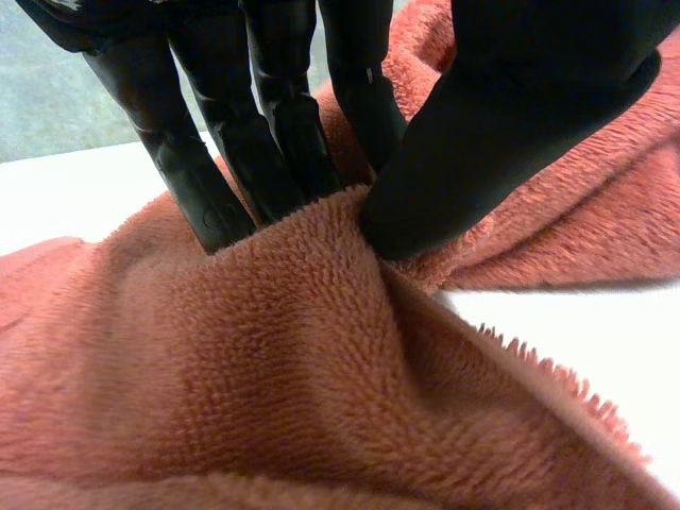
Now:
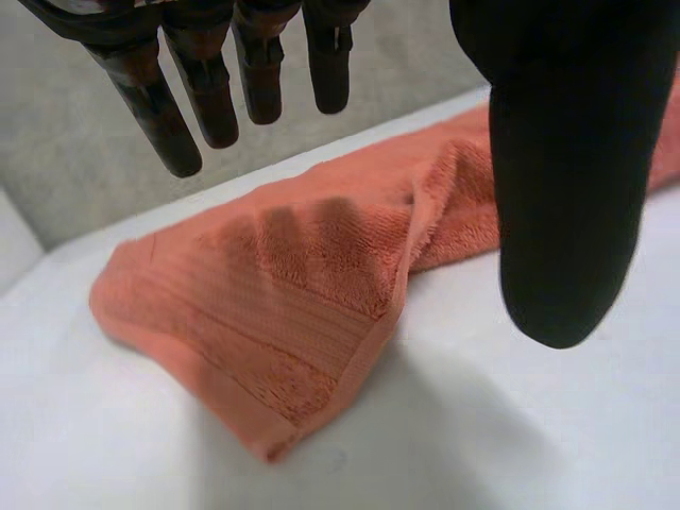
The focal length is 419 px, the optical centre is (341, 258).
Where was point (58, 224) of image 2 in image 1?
out of view
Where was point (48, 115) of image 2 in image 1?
out of view
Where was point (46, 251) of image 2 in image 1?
out of view
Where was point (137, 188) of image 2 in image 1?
[28, 132]
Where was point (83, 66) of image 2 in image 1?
out of view
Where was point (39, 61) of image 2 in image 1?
out of view
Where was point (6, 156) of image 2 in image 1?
out of view
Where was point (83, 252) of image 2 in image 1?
out of view
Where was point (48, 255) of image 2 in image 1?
out of view
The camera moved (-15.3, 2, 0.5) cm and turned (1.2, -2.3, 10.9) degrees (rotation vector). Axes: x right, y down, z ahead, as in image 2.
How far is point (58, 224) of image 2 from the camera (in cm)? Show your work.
Match in image 1: out of view, so can't triangulate
Estimated depth ~ 60.8 cm
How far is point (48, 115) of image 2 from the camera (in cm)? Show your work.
Match in image 1: out of view, so can't triangulate
Estimated depth ~ 55.7 cm
